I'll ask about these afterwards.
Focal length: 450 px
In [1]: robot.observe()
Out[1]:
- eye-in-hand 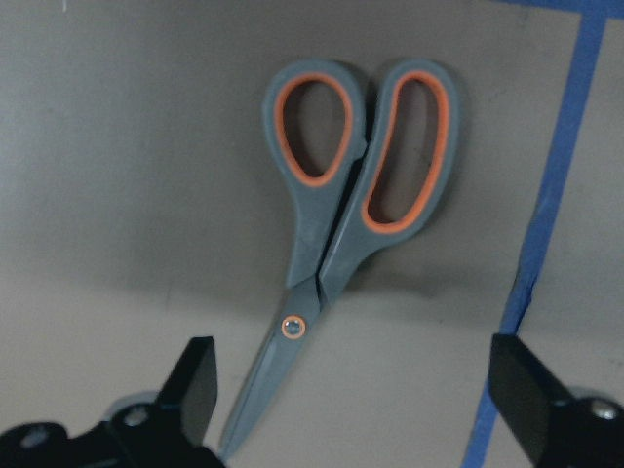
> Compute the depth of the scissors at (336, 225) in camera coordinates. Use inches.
7.4
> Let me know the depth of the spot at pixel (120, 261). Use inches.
7.7
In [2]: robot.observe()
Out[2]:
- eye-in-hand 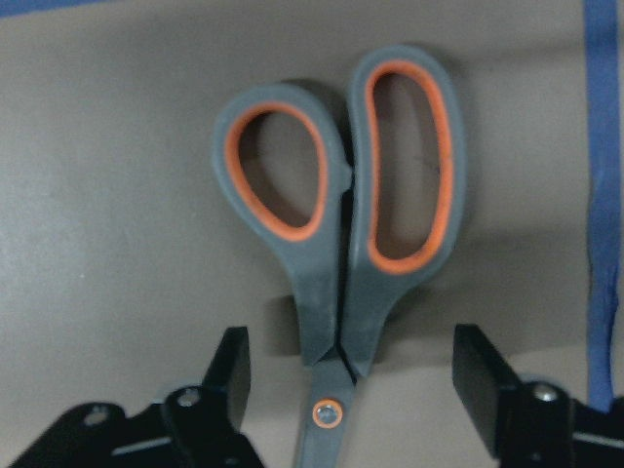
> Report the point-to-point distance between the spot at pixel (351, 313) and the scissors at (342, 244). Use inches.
1.0
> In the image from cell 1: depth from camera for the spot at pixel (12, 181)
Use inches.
7.5
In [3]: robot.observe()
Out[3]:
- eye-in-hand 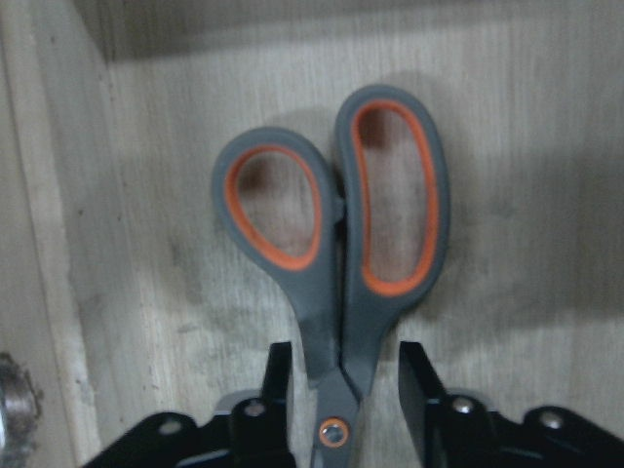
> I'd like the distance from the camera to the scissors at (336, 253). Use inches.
6.0
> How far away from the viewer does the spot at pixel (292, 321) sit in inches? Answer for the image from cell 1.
7.7
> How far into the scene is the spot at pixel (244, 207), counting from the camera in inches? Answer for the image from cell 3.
6.4
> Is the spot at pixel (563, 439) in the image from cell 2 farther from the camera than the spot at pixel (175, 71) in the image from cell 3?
no
